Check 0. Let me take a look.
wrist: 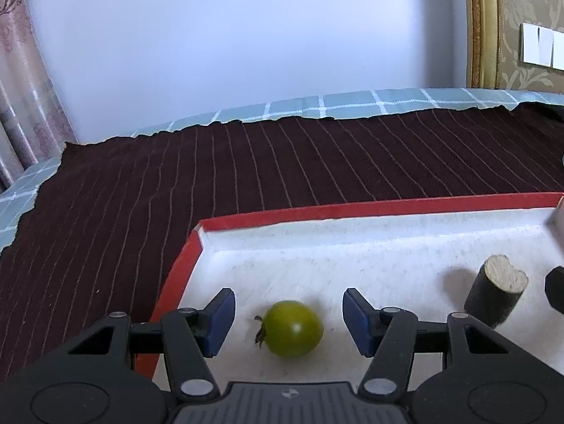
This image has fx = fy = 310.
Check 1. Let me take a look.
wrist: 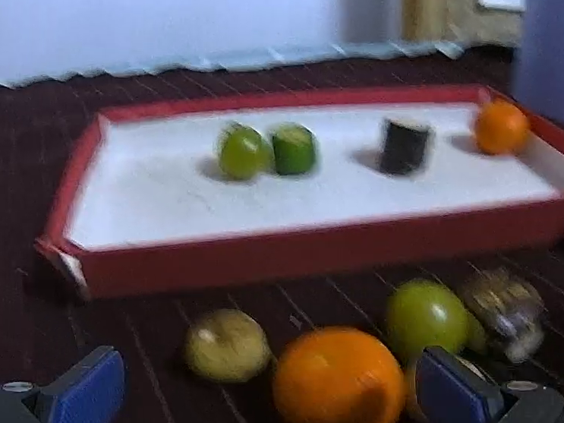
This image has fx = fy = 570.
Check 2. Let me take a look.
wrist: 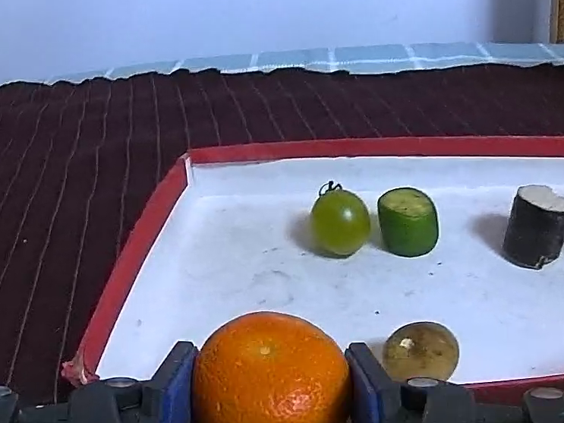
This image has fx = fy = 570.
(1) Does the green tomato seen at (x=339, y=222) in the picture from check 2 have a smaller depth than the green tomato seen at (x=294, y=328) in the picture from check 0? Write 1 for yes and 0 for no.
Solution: 0
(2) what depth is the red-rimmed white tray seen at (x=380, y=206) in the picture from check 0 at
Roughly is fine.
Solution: 22 centimetres
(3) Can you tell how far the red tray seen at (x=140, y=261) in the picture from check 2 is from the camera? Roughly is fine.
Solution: 28 centimetres
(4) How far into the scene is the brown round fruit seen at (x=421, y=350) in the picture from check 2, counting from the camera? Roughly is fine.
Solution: 21 centimetres
